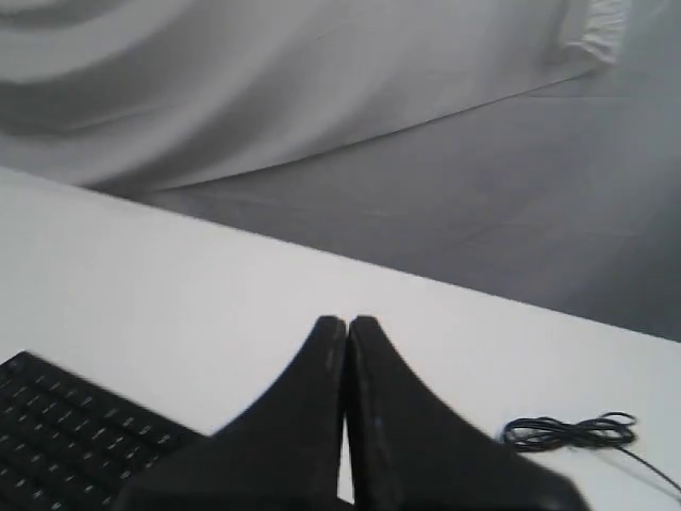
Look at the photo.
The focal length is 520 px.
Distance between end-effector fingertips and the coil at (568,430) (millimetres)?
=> Approx. 415 millimetres
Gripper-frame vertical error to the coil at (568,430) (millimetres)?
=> Down by 246 millimetres
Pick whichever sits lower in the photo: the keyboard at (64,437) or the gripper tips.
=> The keyboard at (64,437)
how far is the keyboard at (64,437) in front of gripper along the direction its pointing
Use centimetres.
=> Approx. 23.2 centimetres
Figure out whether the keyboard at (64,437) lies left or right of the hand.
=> Left
